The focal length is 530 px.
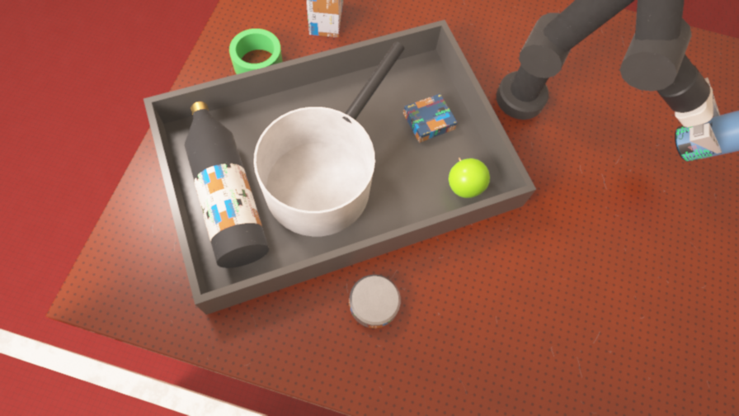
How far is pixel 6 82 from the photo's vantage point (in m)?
2.023

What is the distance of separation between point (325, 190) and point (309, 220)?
0.121 meters

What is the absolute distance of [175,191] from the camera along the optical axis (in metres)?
0.908

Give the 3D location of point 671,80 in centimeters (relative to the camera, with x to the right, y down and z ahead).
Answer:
(43.5, -18.3, 76.6)

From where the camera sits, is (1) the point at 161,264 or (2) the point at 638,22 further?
(1) the point at 161,264

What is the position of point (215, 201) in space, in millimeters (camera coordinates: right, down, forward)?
(-254, -10, 878)

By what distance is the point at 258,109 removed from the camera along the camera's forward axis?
105.3 cm

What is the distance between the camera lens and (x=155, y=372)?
163.8cm

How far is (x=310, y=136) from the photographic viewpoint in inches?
39.51

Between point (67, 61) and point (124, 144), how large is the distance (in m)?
0.458

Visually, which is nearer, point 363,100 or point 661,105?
point 363,100

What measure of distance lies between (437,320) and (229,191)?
412 millimetres

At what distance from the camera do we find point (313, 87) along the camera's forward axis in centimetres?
108.0

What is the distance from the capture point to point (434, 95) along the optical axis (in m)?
1.087

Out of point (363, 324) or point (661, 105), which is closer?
point (363, 324)

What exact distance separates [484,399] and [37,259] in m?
1.572

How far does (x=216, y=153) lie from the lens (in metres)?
0.912
